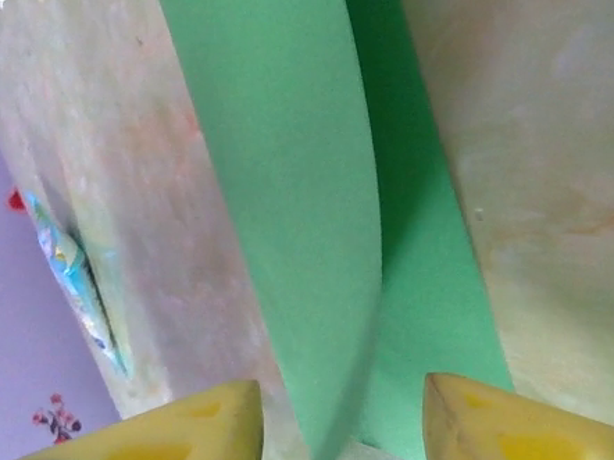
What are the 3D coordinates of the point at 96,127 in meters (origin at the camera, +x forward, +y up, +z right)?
(0.290, 0.055, -0.112)

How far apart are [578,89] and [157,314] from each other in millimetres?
300

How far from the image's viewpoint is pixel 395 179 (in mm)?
125

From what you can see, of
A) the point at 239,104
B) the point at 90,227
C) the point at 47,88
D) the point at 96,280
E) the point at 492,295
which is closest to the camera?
the point at 492,295

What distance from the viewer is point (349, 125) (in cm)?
12.9

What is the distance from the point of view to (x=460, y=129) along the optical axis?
0.343ft

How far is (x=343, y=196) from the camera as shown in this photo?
14.3 centimetres

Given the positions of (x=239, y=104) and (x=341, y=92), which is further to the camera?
(x=239, y=104)

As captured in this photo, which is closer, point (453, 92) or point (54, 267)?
point (453, 92)

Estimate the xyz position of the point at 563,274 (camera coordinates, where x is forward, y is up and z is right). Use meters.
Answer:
(0.100, -0.008, 0.048)

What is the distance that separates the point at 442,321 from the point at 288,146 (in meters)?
0.06

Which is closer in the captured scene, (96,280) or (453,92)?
(453,92)

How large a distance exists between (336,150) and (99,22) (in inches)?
5.98

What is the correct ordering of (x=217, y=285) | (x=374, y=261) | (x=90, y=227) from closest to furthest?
(x=374, y=261)
(x=217, y=285)
(x=90, y=227)

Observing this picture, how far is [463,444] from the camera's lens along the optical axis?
7.0cm

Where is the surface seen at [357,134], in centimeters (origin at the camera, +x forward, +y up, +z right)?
(12.8, 2.3, 1.2)

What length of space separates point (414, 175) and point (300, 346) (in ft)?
0.33

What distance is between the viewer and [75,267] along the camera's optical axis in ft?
1.42

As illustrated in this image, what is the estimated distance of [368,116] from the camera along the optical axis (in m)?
0.12

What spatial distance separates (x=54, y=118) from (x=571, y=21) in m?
0.35

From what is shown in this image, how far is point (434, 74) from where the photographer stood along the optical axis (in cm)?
10.4

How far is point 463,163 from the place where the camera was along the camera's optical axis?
0.11m

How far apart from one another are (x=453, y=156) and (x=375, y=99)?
0.02m
